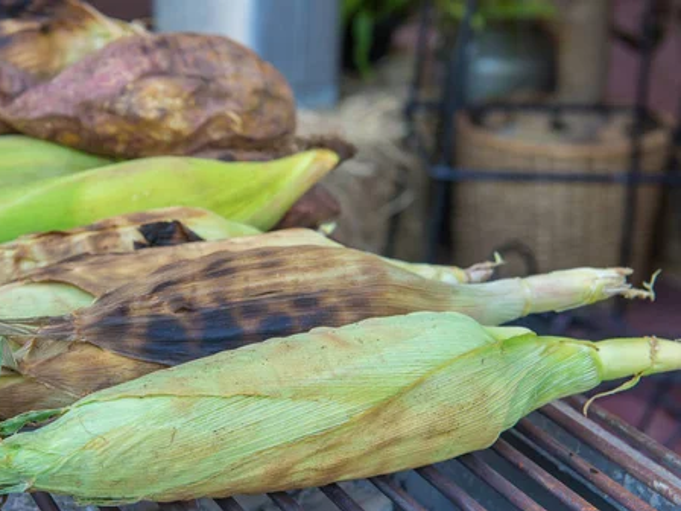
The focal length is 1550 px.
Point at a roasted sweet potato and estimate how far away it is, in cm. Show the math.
Pixel: (161, 101)
Opposite edges: (0, 113), (289, 95)
Size in pixels = √((289 − 0)² + (113 − 95)²) = 290 px
Real size ≈ 14.2 cm
Depth = focal length × real size / size in pixels = 1550 × 14.2 / 290 = 75.9 cm
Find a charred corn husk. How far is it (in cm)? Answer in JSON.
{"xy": [186, 324], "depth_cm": 59.6}
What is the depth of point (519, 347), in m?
0.597
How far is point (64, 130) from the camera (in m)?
0.759
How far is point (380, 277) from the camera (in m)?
0.620
